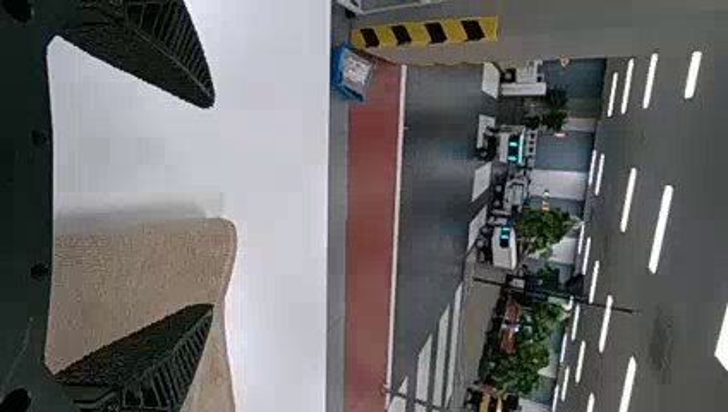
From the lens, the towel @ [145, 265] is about 294 millimetres away.
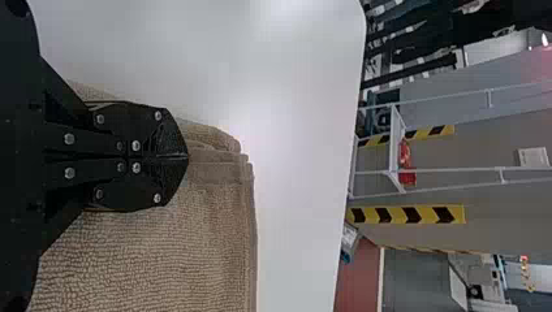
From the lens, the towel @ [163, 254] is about 188 millimetres away.
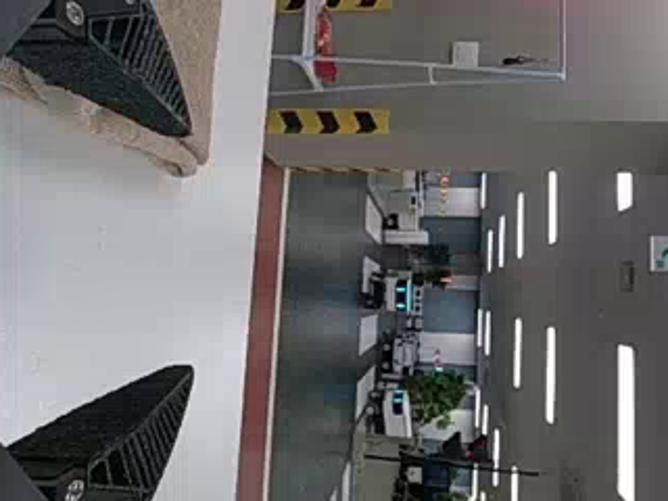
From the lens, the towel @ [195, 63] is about 416 millimetres away.
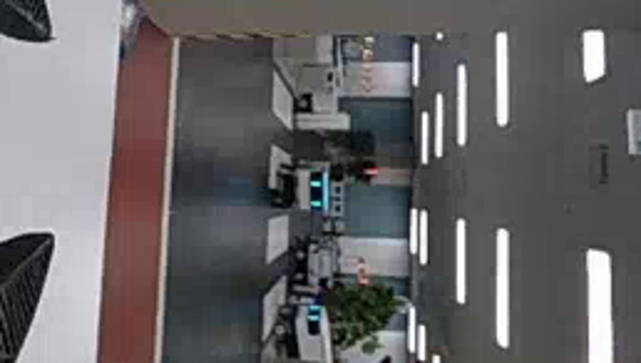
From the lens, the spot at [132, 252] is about 2753 millimetres away.
